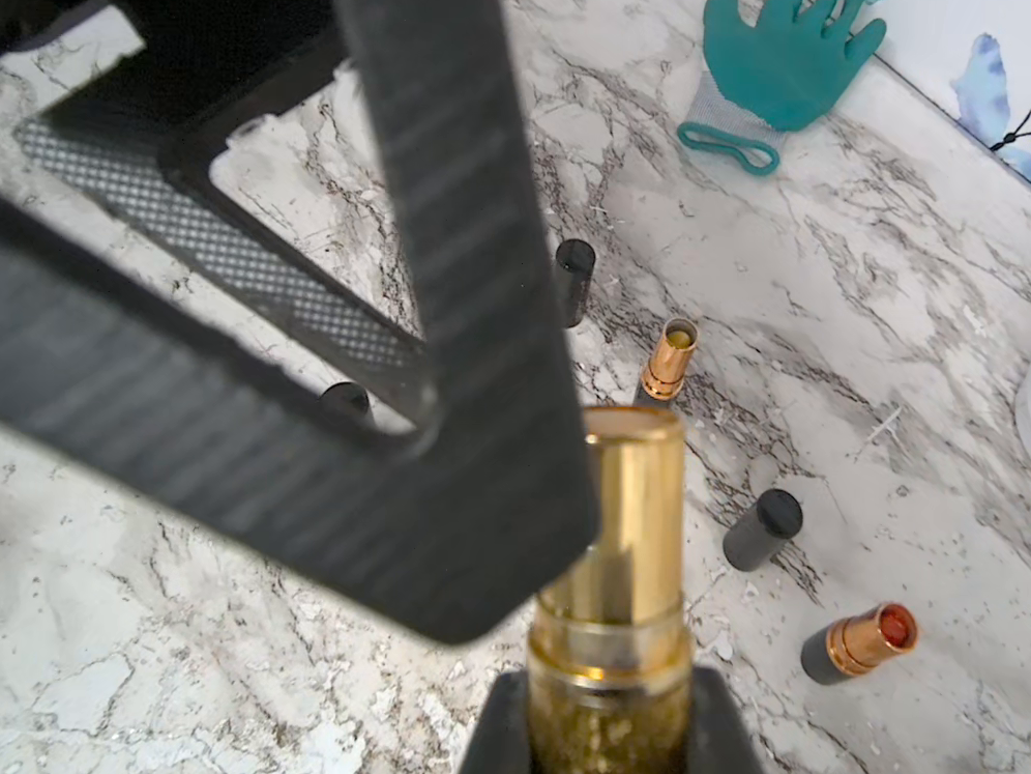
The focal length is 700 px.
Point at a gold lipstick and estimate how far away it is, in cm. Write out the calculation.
Position in the image: (628, 732)
Edge pixels: (528, 676), (689, 676)
Size in the image = 689 - 528 = 161 px
Physical size ≈ 1.8 cm
Distance from the camera = focal length × physical size / size in the image = 700 × 1.8 / 161 = 7.8 cm
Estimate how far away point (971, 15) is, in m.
0.506
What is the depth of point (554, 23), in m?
0.498
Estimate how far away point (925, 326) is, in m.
0.404
